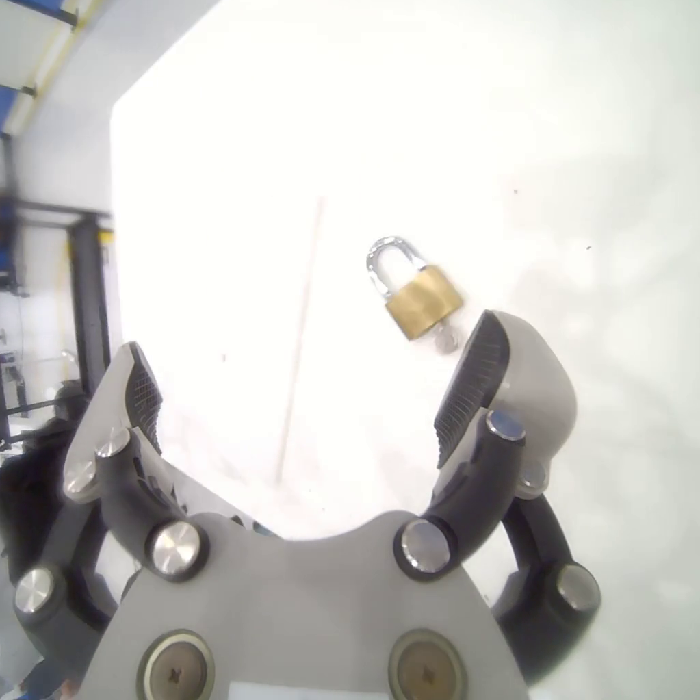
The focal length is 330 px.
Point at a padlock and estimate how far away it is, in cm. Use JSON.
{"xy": [428, 300], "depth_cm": 21.8}
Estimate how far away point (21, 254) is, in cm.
310.3
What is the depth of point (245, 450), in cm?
38.5
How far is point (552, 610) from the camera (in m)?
0.059
